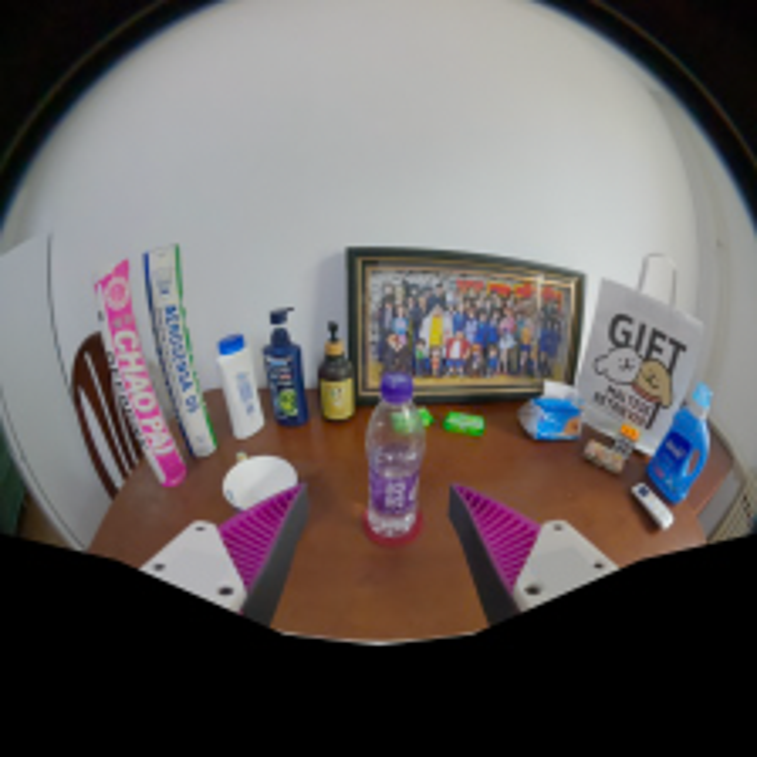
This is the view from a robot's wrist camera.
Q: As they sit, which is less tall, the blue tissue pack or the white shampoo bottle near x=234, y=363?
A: Of the blue tissue pack and the white shampoo bottle near x=234, y=363, the blue tissue pack is less tall.
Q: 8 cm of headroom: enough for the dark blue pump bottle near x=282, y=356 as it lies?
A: nope
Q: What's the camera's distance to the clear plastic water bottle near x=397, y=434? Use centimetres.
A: The clear plastic water bottle near x=397, y=434 is at a depth of 28.9 cm.
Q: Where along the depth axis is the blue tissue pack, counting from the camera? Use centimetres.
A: The distance between the lens and the blue tissue pack is 53.8 cm.
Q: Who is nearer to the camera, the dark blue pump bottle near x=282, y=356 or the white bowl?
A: In this photo, of the dark blue pump bottle near x=282, y=356 and the white bowl, the one closer to the camera is the white bowl.
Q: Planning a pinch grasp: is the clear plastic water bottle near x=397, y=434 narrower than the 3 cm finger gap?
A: nope
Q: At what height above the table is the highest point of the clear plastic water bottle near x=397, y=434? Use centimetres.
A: The top of the clear plastic water bottle near x=397, y=434 is 22.8 cm above the table.
